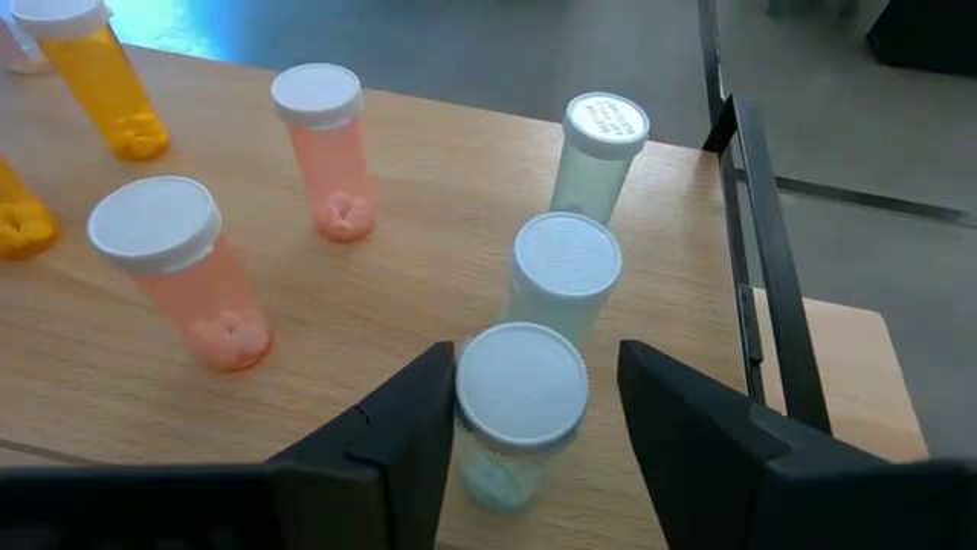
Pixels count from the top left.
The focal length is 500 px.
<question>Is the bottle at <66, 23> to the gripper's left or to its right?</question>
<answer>left</answer>
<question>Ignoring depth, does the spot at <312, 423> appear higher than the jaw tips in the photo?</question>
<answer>no</answer>
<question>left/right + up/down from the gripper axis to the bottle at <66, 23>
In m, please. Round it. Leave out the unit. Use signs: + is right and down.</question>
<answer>(-0.15, -0.08)</answer>
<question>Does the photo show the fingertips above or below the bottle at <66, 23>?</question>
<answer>below</answer>
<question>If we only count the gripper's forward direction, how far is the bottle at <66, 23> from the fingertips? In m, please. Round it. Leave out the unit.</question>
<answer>0.08</answer>
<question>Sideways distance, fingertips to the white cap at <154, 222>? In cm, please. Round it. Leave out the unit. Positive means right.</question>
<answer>-9</answer>
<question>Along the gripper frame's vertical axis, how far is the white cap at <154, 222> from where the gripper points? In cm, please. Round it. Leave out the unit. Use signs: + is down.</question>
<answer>-3</answer>
